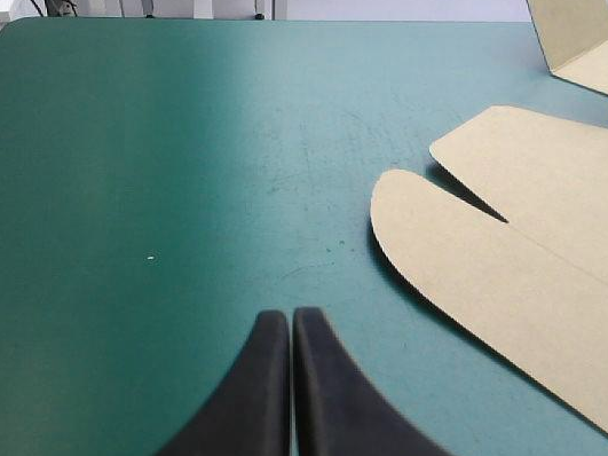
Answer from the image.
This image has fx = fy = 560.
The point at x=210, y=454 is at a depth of 0.070 m.
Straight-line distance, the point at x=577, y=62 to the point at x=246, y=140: 0.408 m.
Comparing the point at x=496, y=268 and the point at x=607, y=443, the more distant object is the point at x=496, y=268.
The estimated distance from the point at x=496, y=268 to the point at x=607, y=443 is 0.126 m.
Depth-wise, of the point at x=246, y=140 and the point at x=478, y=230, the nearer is the point at x=478, y=230.
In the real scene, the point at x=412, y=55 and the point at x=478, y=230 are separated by 0.296 m, point to point.
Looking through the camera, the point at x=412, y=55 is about 0.645 m away.
